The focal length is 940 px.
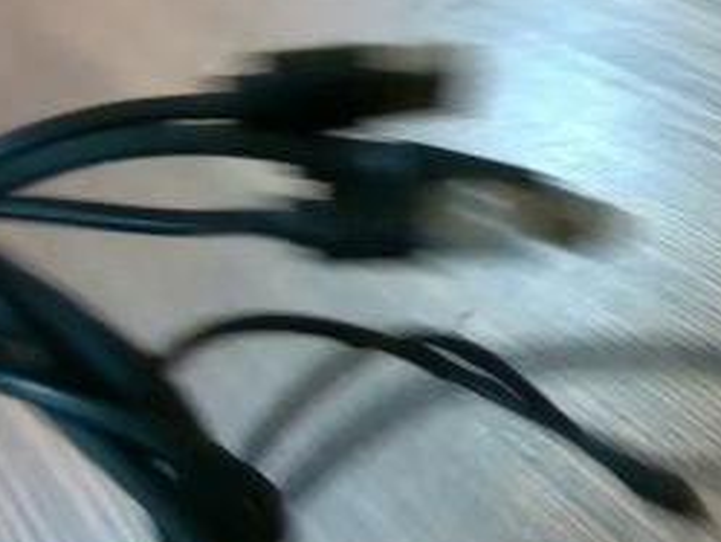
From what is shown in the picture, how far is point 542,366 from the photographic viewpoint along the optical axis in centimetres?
29.6

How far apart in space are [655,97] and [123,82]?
0.269 meters

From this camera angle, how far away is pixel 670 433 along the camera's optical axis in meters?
0.264

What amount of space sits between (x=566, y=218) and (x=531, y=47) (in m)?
0.068

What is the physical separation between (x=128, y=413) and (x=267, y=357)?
0.242 meters

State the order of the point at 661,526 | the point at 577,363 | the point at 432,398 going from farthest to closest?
1. the point at 432,398
2. the point at 577,363
3. the point at 661,526

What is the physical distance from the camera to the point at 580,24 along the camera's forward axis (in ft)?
1.048

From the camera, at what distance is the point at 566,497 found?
280 mm

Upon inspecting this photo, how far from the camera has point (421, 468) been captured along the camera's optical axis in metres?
0.315

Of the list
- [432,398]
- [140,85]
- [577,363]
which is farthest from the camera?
[140,85]

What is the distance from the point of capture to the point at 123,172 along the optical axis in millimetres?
449

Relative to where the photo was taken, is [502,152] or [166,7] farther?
[166,7]

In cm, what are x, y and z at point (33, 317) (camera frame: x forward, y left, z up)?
(12.9, 4.0, -0.6)

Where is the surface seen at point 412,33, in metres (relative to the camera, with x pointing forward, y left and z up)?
(0.367, -0.021, 0.092)

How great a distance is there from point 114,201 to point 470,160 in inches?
7.32

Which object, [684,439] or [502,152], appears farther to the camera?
[502,152]

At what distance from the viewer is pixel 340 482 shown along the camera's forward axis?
333 mm

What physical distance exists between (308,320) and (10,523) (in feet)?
0.564

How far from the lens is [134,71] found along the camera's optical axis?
18.35 inches

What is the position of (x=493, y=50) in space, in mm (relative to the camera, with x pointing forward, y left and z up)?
(340, -49, 80)

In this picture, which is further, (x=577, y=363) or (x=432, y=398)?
(x=432, y=398)

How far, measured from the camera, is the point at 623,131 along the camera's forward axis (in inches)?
11.75

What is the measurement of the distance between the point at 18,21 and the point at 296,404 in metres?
0.299
